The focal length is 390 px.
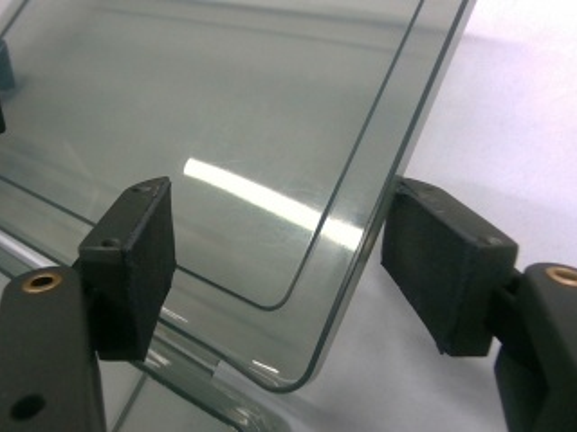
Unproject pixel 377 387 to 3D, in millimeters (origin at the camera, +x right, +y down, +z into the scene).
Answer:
(23, 46, 106)

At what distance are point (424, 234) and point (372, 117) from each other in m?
0.053

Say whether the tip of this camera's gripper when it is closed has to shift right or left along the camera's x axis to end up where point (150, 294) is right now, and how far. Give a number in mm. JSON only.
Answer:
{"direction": "left", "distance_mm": 26}

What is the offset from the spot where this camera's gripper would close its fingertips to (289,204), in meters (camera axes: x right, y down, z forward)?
(0.002, -0.010, 0.007)

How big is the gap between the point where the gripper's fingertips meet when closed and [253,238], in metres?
0.015

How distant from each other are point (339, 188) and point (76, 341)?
81mm

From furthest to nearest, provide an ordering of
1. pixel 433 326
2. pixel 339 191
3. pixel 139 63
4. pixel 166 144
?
1. pixel 139 63
2. pixel 166 144
3. pixel 339 191
4. pixel 433 326

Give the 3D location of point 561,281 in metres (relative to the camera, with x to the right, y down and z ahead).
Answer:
(0.044, 0.011, 0.067)

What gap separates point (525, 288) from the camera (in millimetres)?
67

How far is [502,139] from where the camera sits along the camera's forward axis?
0.125 metres

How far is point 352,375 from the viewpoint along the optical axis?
108mm

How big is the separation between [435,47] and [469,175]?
0.044 meters

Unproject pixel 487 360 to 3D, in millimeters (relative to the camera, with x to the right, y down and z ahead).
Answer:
(50, 36, 103)

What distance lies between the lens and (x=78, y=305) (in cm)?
5.9

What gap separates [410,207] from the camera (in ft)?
0.291

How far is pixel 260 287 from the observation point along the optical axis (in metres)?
0.117

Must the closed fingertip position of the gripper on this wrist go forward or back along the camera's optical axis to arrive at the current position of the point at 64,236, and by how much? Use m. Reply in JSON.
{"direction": "forward", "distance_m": 0.020}

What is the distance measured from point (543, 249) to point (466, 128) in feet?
0.140

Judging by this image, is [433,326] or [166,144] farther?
[166,144]

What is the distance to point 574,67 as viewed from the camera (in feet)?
0.424

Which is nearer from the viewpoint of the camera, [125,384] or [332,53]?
[125,384]

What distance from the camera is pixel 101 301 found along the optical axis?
0.220ft

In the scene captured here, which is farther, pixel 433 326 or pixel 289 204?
pixel 289 204

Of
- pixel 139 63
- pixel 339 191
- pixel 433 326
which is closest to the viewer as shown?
pixel 433 326

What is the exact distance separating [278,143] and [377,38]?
0.178 ft

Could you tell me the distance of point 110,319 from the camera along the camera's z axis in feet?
0.224

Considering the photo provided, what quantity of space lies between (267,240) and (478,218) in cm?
6.2
